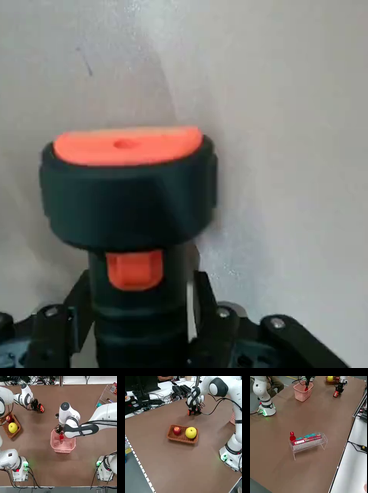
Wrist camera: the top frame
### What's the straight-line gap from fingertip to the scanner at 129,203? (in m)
The gap is 0.085 m.

